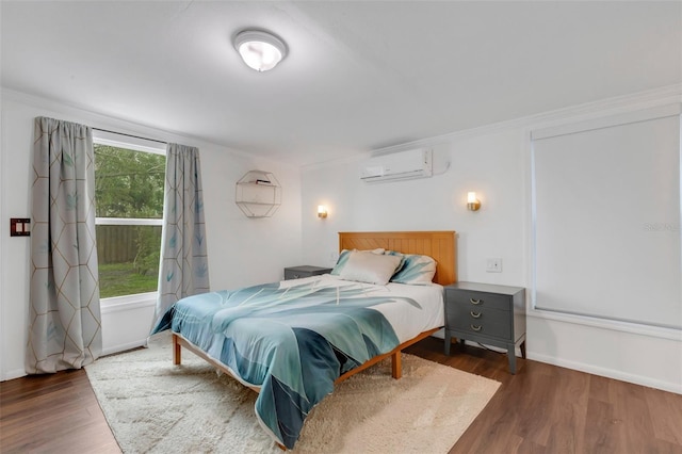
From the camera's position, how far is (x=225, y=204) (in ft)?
13.3

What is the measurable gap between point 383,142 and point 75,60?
2.83m

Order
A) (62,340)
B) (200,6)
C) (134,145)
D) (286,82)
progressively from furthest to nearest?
(134,145)
(62,340)
(286,82)
(200,6)

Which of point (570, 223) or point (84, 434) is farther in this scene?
point (570, 223)

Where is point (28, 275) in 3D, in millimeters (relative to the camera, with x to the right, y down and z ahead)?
(-2589, 401, 2607)

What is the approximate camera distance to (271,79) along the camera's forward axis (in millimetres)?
2238

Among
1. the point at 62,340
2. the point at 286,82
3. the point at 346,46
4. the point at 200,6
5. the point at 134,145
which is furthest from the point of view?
the point at 134,145

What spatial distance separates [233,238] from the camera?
4145 millimetres

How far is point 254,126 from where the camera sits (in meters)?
3.23

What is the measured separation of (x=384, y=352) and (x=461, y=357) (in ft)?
3.71

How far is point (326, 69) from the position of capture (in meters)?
2.11

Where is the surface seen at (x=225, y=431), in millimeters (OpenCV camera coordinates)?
(-680, 1199, 1852)

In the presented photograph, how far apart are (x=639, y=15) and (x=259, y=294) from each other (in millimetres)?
3013

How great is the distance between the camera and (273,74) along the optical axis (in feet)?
7.10

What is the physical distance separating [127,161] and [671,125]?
191 inches

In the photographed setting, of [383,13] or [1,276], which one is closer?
[383,13]

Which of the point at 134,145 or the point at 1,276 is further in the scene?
the point at 134,145

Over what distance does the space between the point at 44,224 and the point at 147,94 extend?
140 cm

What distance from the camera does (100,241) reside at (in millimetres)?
3119

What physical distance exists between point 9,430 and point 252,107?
8.84 feet

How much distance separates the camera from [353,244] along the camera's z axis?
4.29m

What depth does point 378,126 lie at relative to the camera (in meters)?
3.24

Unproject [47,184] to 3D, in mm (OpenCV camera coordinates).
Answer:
(-2461, -353, 2641)
